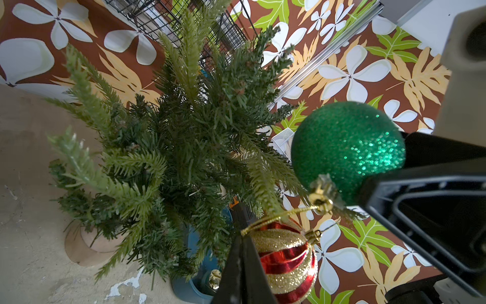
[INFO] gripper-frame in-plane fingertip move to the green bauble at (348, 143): 50 mm to the right and 55 mm up
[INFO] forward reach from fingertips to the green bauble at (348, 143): 11 mm
